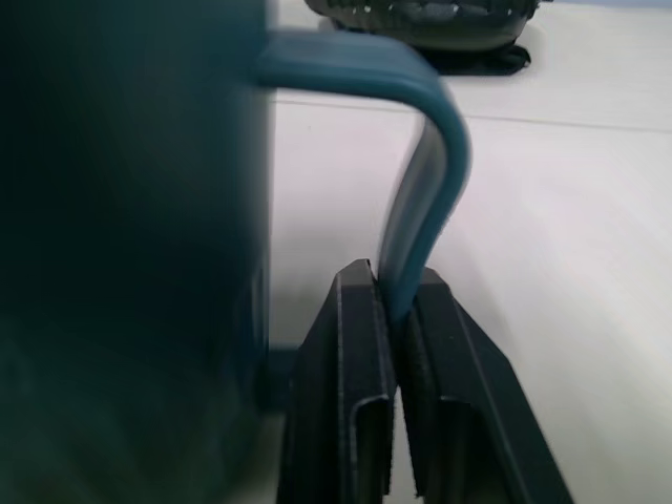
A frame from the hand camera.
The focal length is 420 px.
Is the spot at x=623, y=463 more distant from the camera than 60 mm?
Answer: Yes
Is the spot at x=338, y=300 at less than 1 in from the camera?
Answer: No
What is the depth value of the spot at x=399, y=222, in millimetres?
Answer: 71 mm
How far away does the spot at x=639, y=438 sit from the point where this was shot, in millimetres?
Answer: 109 mm
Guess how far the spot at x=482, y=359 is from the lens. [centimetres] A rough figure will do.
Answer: 6 cm
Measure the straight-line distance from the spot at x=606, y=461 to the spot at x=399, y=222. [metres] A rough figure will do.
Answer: 0.09 m
